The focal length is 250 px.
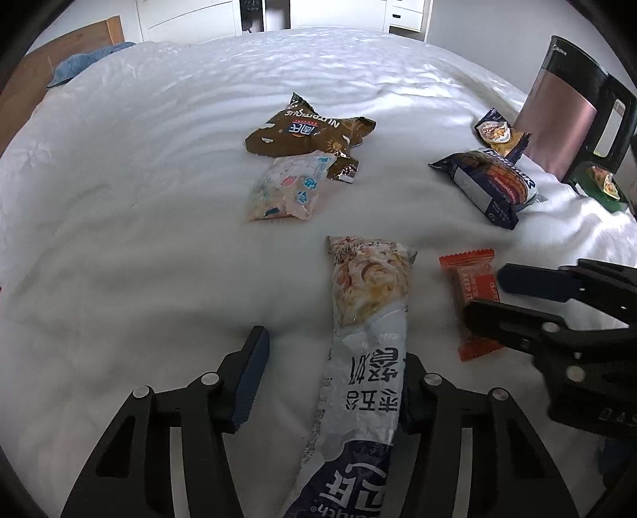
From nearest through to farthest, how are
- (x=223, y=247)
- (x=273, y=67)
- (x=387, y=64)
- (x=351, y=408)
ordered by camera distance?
(x=351, y=408), (x=223, y=247), (x=273, y=67), (x=387, y=64)

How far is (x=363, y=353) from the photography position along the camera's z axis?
0.282 feet

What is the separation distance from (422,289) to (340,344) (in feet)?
0.17

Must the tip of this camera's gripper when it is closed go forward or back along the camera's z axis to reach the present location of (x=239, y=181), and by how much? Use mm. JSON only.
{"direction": "forward", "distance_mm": 20}

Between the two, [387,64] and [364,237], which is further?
[387,64]

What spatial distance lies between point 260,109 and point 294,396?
248mm

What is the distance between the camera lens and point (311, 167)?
0.447 feet

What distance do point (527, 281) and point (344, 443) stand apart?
0.13m

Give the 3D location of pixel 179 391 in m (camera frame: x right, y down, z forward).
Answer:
(-0.050, 0.043, 0.068)

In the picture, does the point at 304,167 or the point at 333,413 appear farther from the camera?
the point at 304,167

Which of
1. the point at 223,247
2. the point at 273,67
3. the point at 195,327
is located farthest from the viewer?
the point at 273,67

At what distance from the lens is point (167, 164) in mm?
162

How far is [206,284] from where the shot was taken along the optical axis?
4.37 inches

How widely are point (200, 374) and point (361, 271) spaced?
0.277 feet

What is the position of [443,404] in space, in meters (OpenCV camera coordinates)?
(0.039, 0.043, 0.062)

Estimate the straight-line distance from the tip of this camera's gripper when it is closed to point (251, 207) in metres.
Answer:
0.08

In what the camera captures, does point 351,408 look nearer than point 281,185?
Yes

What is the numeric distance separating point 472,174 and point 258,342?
179 millimetres

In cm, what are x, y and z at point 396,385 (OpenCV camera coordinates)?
(2.5, 3.8, 7.2)

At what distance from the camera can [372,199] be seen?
0.491ft

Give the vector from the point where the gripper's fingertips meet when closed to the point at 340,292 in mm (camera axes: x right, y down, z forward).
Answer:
(9, -25, -23)

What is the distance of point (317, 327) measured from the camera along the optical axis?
0.343 ft

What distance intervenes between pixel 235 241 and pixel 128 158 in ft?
0.59

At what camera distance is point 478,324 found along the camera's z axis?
99mm

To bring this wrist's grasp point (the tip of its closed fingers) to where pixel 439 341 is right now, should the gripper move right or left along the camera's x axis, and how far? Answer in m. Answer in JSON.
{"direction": "right", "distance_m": 0.057}

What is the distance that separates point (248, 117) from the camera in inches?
7.73

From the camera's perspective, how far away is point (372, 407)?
6.9 centimetres
